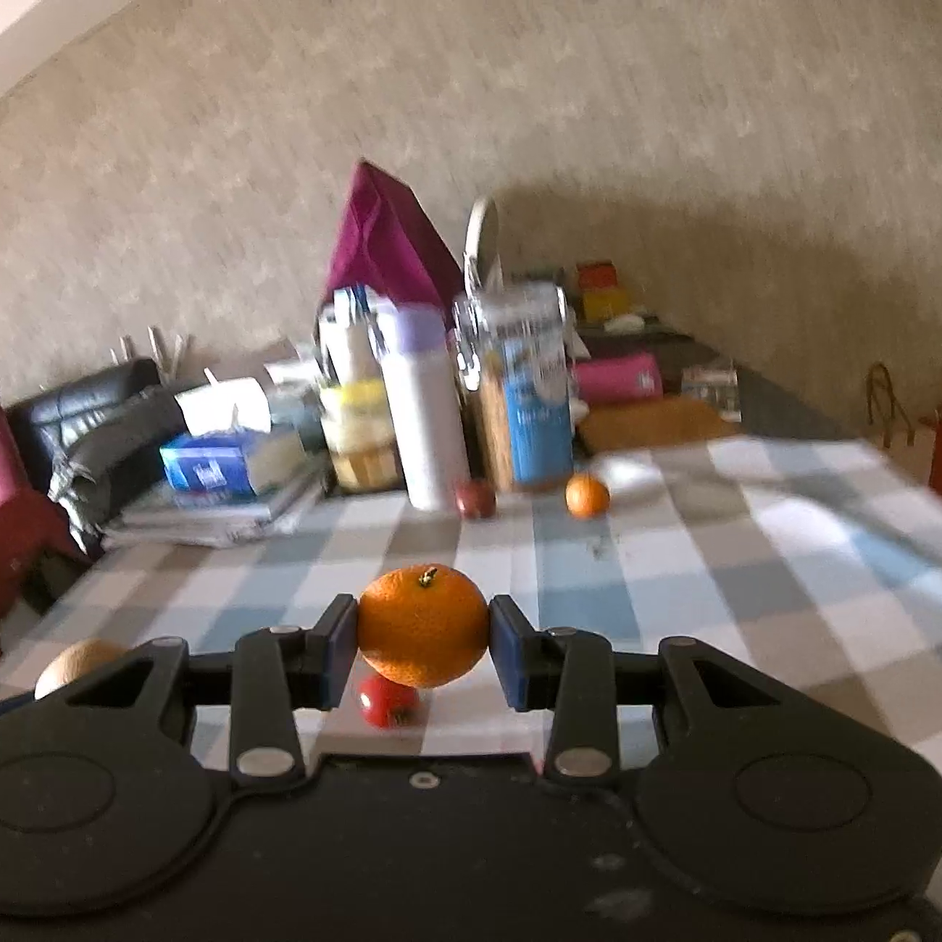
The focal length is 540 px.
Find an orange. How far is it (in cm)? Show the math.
Location: (588, 498)
Endpoints: (565, 495), (609, 495)
Size in the image = 609 - 565 = 44 px
True size ~ 3.9 cm
Depth = focal length * true size / size in the image = 540 * 3.9 / 44 = 47.9 cm
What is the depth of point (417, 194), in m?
1.440
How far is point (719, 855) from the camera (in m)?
0.038
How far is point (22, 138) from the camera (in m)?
1.449
